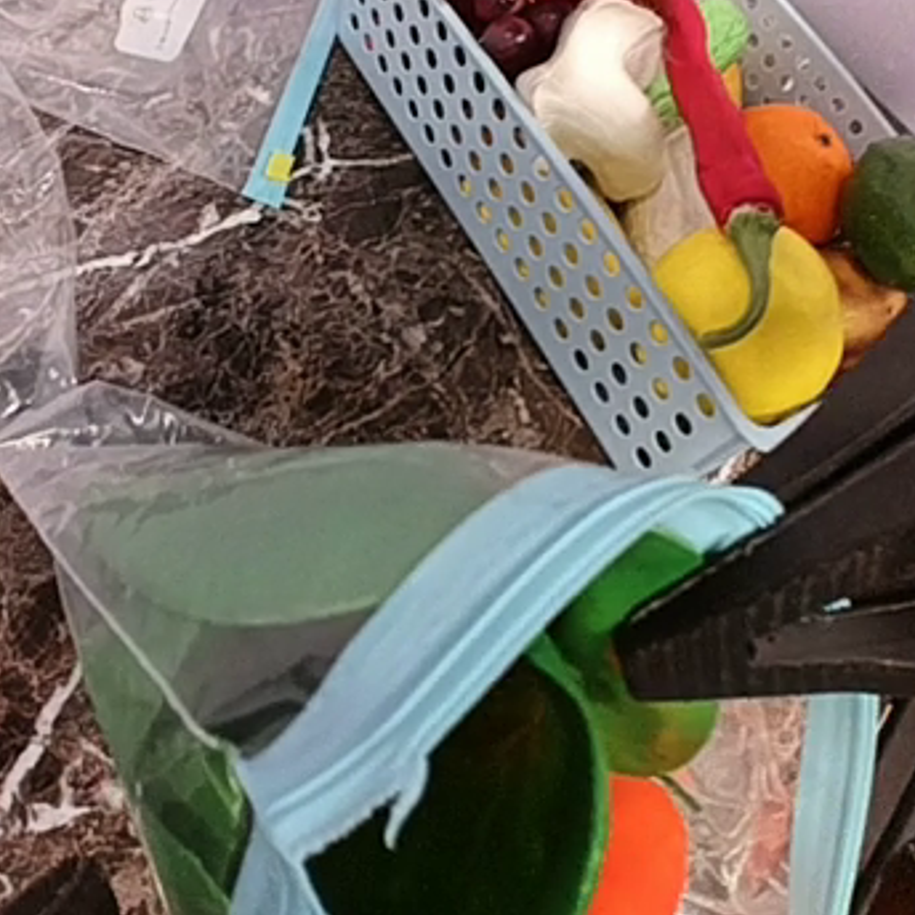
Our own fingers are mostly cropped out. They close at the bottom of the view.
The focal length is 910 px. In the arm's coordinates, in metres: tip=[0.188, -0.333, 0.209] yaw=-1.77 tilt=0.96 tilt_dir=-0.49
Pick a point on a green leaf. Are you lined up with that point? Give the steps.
Green leaf: at (647, 738)
Going straight down, the gripper lands at: (261, 881)
Offset right in the image ≈ 0.031 m
Offset up in the image ≈ 0.025 m
Image right, in the arm's axes = (cos(yaw), sin(yaw)) = (cos(-1.77), sin(-1.77)) = (-0.198, -0.980)
Image up, in the arm's axes = (-sin(yaw), cos(yaw)) = (0.980, -0.198)
Move = offset right × image right + offset up × image up = 0.031 × (-0.198, -0.980) + 0.025 × (0.980, -0.198) = (0.018, -0.035) m
Target = tip + move = (0.188, -0.333) + (0.018, -0.035) = (0.206, -0.368) m
Length of the move = √(0.018² + (-0.035)²) = 0.039 m
Lined up (within 0.02 m)? 0.039 ≥ 0.02, so no
